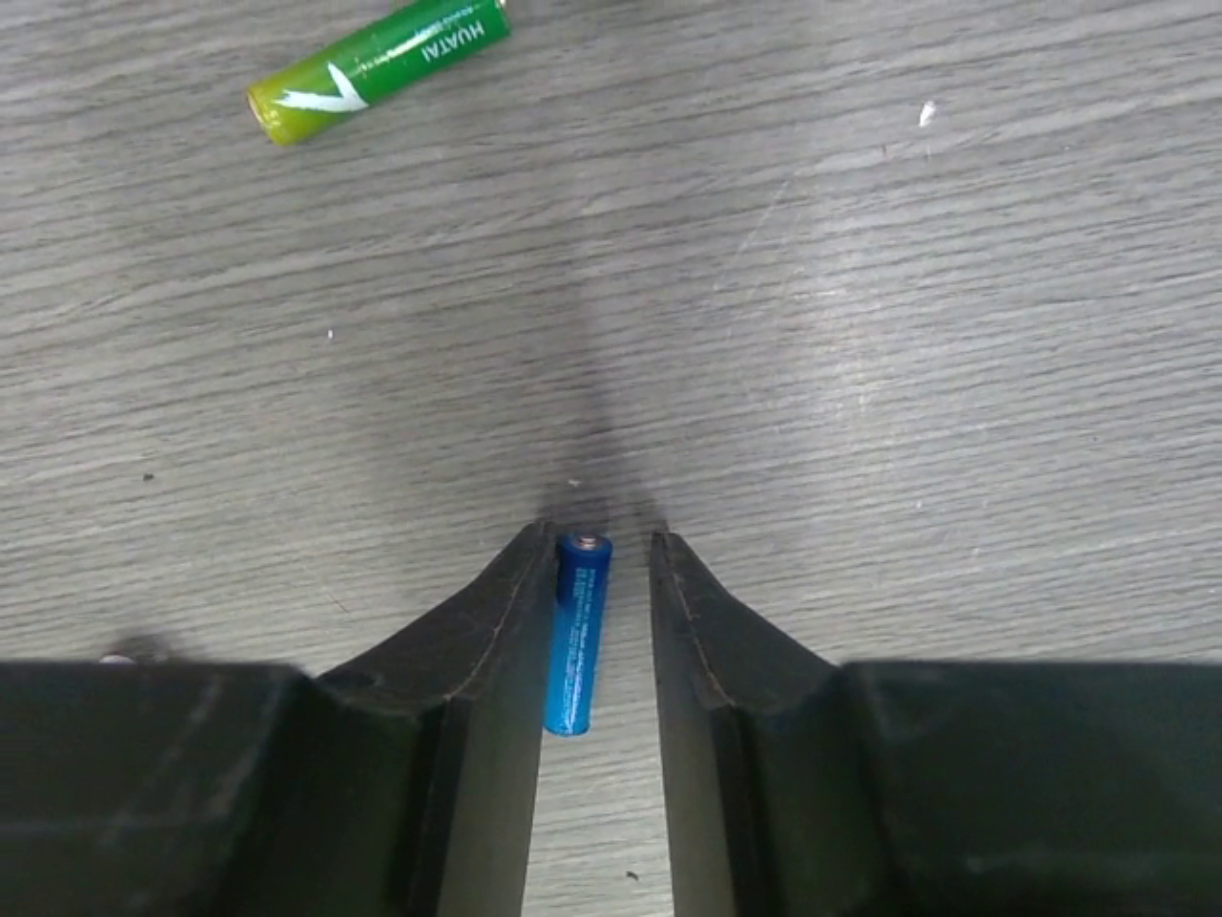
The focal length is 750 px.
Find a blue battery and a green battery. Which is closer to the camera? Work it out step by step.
Blue battery: at (583, 553), depth: about 14.6 cm
Green battery: at (426, 37), depth: about 11.4 cm
Comparison: 11.4 < 14.6
Closer to the camera: green battery
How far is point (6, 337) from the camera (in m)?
0.135
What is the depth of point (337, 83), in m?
0.115
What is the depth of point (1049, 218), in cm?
13.4
